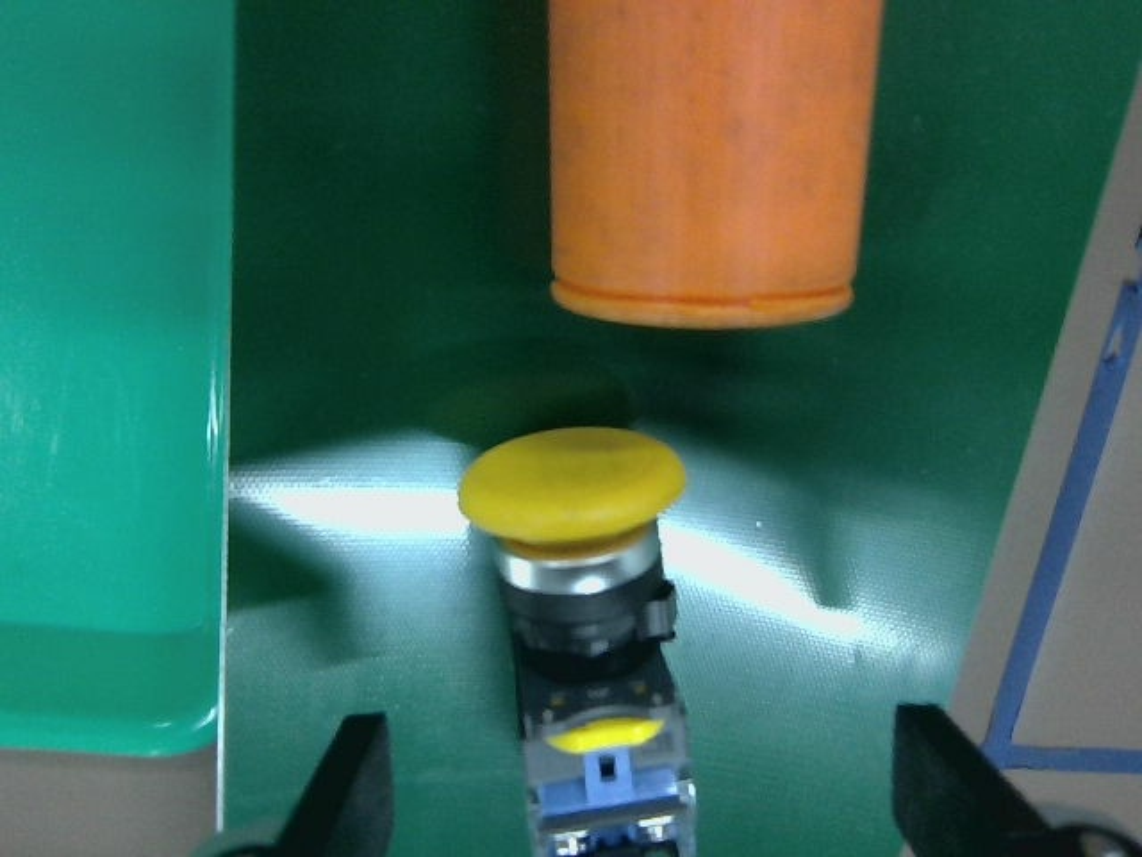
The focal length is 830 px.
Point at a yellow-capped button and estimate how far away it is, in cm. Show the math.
Pixel: (557, 486)
Opposite edges: (461, 493), (684, 477)
Size in pixels = √((684 − 461)² + (493 − 477)²) = 224 px
Physical size ≈ 3.7 cm
Distance = focal length × physical size / size in pixels = 830 × 3.7 / 224 = 13.7 cm
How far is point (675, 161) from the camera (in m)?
0.110
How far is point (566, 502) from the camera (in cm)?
13.0
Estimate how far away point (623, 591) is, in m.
0.135
